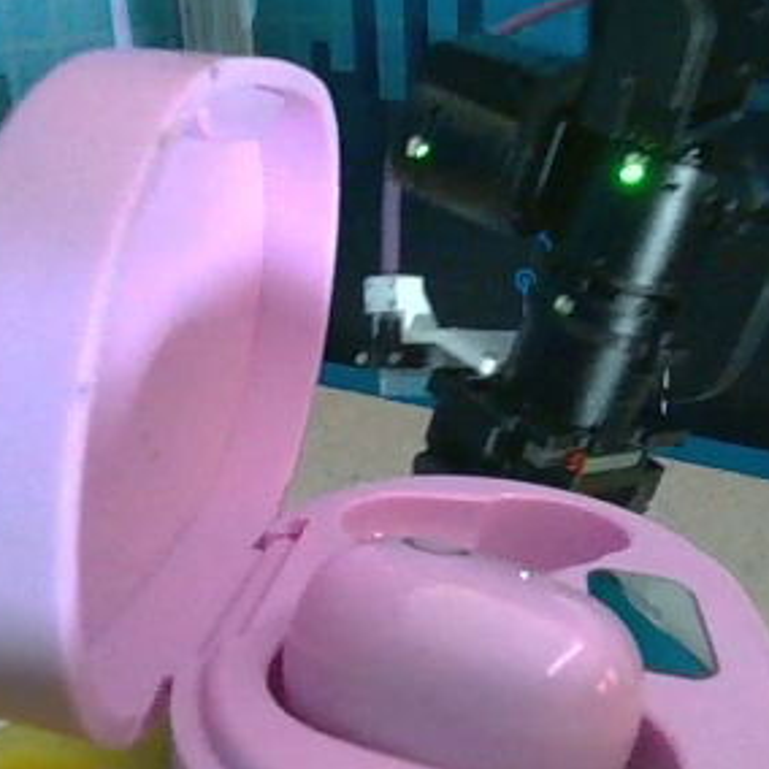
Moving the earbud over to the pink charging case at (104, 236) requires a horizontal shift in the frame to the left.
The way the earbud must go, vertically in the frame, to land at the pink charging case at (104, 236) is up.
